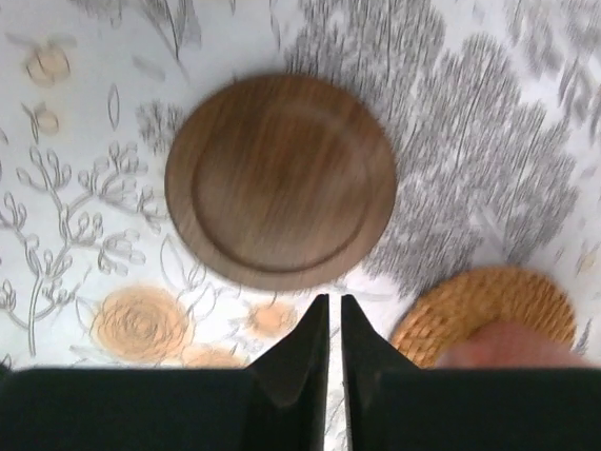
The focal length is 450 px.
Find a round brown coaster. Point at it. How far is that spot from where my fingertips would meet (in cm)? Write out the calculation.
Where the fingertips would meet: pixel (336, 299), depth ~ 14.9 cm
Round brown coaster: pixel (280, 183), depth ~ 17.8 cm
Ahead = object depth - fingertip depth = 17.8 - 14.9 = 2.9 cm
Right of the fingertips ~ -2.2 cm
Down from the fingertips ~ -4.1 cm
Total distance = sqrt(ahead**2 + right**2 + down**2) = sqrt(2.9**2 + (-2.2)**2 + (-4.1)**2) = 5.5 cm
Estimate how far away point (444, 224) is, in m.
0.205
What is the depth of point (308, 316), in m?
0.119
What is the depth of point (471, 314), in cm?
22.3
